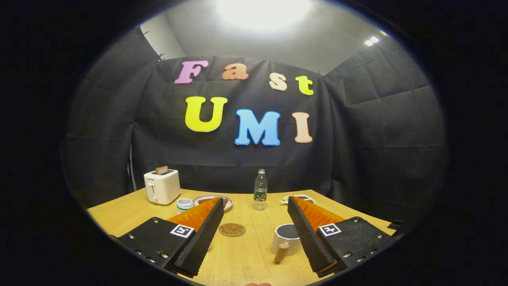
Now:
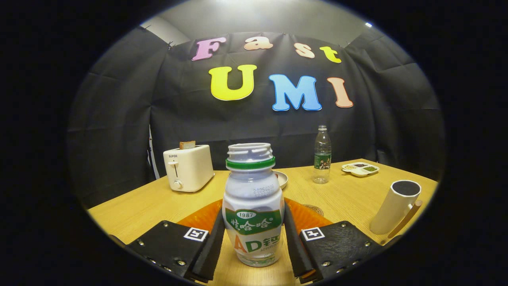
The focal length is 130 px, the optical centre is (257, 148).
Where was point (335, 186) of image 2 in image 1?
[267, 213]
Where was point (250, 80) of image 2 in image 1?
[219, 114]
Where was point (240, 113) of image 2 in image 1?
[206, 143]
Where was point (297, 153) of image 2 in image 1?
[250, 181]
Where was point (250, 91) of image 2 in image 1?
[217, 124]
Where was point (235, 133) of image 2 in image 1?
[201, 160]
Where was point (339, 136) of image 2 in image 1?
[292, 169]
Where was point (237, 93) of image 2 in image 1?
[206, 125]
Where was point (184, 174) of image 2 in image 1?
[159, 192]
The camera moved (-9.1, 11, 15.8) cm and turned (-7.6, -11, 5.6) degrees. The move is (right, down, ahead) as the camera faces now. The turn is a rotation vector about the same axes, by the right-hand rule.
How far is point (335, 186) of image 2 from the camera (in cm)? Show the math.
Same point in image 1: (267, 213)
Lens distortion: too large to triangulate
Depth ~ 37.3 cm
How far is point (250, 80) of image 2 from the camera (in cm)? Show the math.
Same point in image 1: (219, 114)
Lens distortion: too large to triangulate
Depth ~ 73.1 cm
